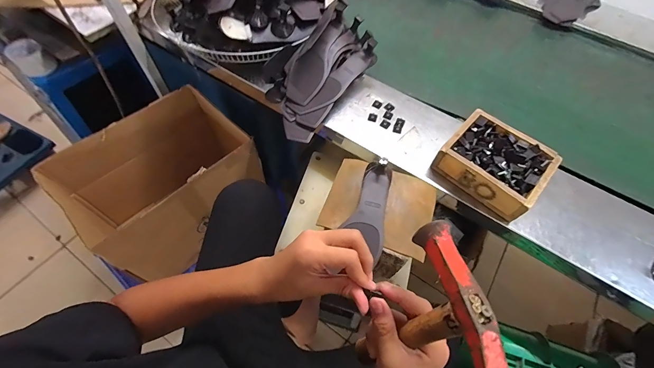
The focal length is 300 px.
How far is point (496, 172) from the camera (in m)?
0.55
